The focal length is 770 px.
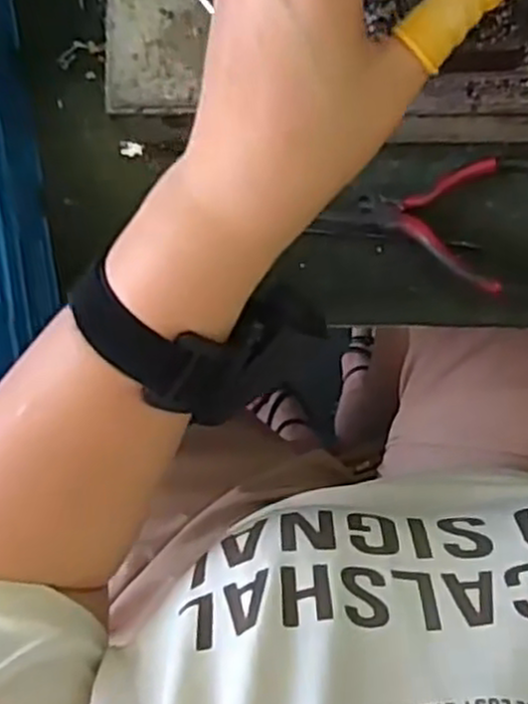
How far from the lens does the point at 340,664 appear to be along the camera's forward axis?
24.7 centimetres

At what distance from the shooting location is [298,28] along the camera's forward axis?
248 mm

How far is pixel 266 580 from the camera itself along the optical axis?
28.5 cm

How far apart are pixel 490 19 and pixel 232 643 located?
0.843 ft

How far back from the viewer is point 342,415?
86.8 centimetres

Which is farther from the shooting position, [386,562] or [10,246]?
[10,246]

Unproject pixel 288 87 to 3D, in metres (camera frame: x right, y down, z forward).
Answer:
(0.009, -0.083, 0.254)

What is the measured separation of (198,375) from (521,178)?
199mm

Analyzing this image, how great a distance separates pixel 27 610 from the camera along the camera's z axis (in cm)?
30.0

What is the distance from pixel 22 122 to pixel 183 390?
20.1 cm

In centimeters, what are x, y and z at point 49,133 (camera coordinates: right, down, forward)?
(-11.1, -11.3, 42.9)

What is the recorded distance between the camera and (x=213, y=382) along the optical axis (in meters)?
0.308

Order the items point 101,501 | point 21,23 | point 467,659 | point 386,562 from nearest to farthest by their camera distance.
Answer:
point 467,659, point 386,562, point 101,501, point 21,23

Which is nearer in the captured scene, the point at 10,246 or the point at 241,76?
the point at 241,76

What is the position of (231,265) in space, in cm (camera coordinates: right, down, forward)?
(-1.1, -3.0, 27.8)

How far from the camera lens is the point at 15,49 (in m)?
0.432

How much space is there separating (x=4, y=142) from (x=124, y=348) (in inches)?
6.45

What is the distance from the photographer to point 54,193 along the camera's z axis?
1.409 feet

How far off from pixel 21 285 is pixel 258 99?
17.9 cm

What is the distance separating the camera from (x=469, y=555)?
300 millimetres

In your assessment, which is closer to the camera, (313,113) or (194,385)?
(313,113)

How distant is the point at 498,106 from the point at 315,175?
0.118 metres

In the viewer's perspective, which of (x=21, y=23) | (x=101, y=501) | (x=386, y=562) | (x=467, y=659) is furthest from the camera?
(x=21, y=23)
